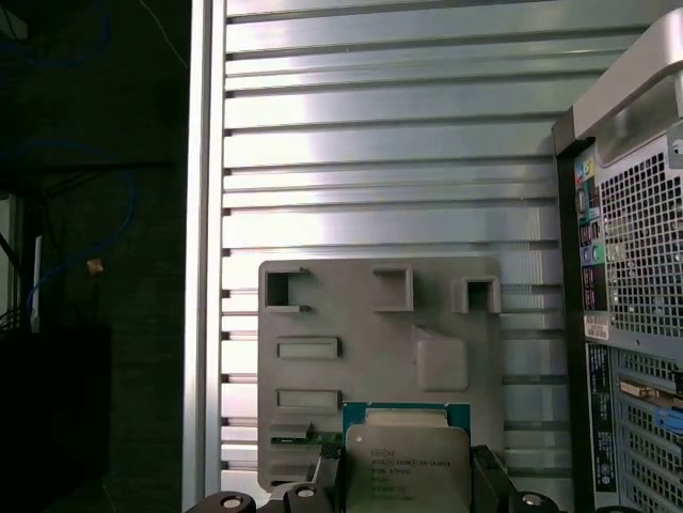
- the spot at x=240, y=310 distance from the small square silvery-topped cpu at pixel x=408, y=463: 0.299 m.
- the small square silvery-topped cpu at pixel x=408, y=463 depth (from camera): 0.138 m.
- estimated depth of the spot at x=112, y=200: 1.391 m.
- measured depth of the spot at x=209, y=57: 0.451 m.
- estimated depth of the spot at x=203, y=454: 0.401 m.
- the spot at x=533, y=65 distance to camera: 0.402 m.
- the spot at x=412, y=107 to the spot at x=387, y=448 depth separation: 0.267 m.
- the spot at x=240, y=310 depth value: 0.412 m.
